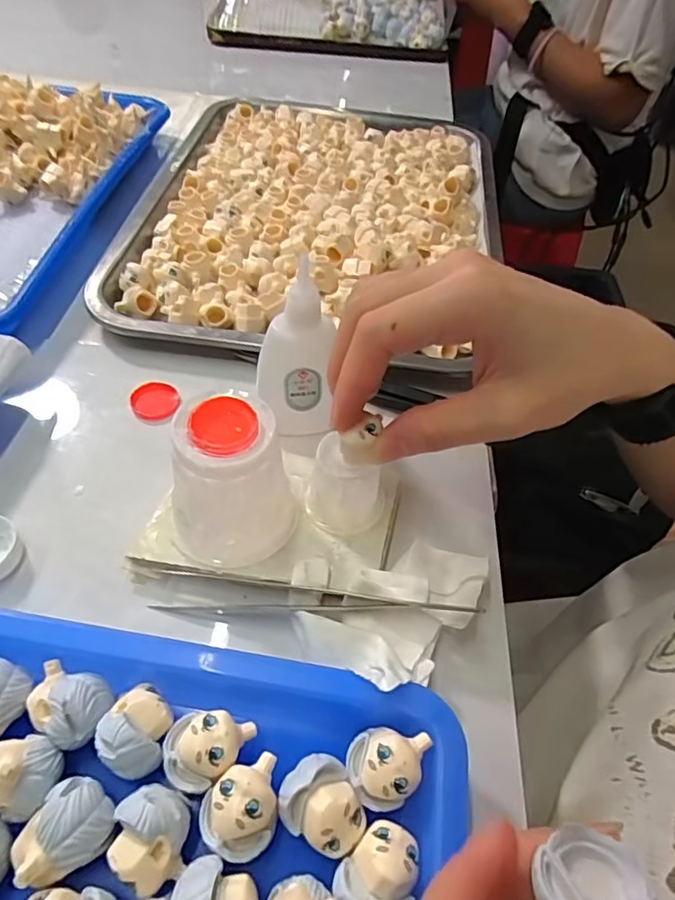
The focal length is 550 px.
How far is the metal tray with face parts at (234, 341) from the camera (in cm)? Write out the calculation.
Edge pixels: (129, 212), (502, 255)
Real size: about 28.8 cm
Size in pixels = sqrt((502 - 129)^2 + (255 - 212)^2) = 375 px
Distance = focal length * real size / size in pixels = 550 * 28.8 / 375 = 42.2 cm
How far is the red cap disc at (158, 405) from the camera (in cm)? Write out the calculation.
Edge pixels: (129, 402), (181, 402)
Real size: about 2.9 cm
Size in pixels = 181 - 129 = 52 px
Distance = focal length * real size / size in pixels = 550 * 2.9 / 52 = 30.7 cm
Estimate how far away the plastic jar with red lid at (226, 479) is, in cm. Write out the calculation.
Edge pixels: (233, 390), (233, 569)
Real size: about 7.4 cm
Size in pixels = 569 - 390 = 179 px
Distance = focal length * real size / size in pixels = 550 * 7.4 / 179 = 22.7 cm
